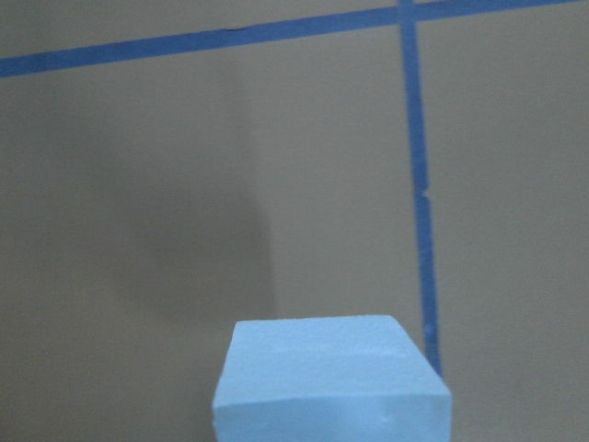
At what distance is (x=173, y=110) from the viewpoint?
9.58 inches

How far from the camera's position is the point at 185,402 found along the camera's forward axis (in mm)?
263

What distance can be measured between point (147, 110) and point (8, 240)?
110 mm

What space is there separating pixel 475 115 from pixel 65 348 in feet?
0.925

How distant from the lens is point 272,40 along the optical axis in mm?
243

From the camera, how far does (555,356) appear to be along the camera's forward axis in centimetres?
27.7

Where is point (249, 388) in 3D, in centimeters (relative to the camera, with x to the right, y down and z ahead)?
(-1.2, 4.4, 11.3)

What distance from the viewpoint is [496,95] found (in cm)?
25.6

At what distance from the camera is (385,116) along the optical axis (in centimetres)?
25.2

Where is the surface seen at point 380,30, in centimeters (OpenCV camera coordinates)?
(5.0, -11.1, 24.7)

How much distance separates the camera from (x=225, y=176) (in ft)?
0.819

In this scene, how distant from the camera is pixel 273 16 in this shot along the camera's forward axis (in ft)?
0.792

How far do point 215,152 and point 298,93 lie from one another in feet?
0.193

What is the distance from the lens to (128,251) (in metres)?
0.251

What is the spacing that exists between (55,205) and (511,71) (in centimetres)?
27.9

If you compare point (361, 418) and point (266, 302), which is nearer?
point (361, 418)

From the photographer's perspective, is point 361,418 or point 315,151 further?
point 315,151

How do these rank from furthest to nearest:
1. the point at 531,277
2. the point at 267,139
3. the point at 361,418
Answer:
the point at 531,277 → the point at 267,139 → the point at 361,418

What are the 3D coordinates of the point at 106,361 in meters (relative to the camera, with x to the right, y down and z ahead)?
(-0.113, 0.083, 0.257)

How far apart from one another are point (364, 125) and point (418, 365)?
162 mm

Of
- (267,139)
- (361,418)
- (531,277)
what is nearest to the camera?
(361,418)

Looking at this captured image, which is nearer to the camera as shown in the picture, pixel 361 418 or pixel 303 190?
pixel 361 418

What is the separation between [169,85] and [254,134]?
5.5 centimetres
